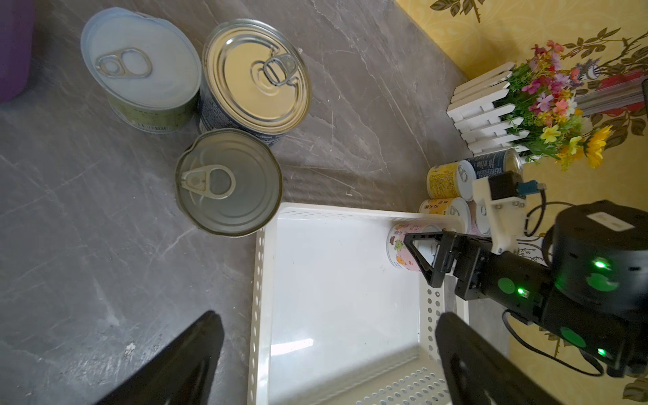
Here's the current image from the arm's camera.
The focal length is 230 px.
**Question:** Give an estimate of the distance between the blue can at pixel (256, 77) and the green can at pixel (140, 66).
**Answer:** 9.1 centimeters.

**Question:** Would the blue can at pixel (256, 77) go between two walls 20 centimeters apart?
**Answer:** Yes.

**Question:** Report the depth value at the blue can at pixel (256, 77).
**Answer:** 18.0 centimeters.

**Question:** Along the viewing direction, how far away is the green can at pixel (140, 66)?
**Answer:** 17.7 centimeters.

